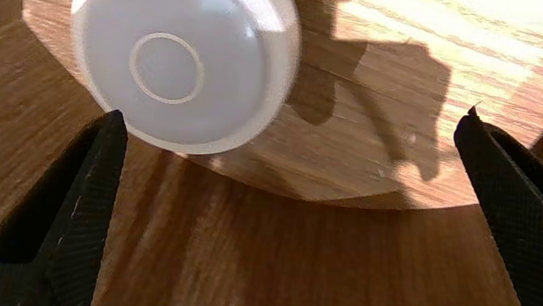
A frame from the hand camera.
Which of the spot at [328, 205] and the spot at [143, 86] is at the front, depth-wise?
(A) the spot at [328, 205] (B) the spot at [143, 86]
=> B
Quick check: how far is the spot at [526, 60] from the spot at [143, 86]?
(A) 7.2 centimeters (B) 15.1 centimeters
=> B
Of the two, the spot at [260, 144] and the spot at [181, 31], which one is farther back?
(A) the spot at [181, 31] (B) the spot at [260, 144]
=> B
When you look at this photo, can you tell me which of the two, the spot at [148, 61] or the spot at [526, 60], is positioned farther away from the camera that took it?
(A) the spot at [148, 61] (B) the spot at [526, 60]
=> B
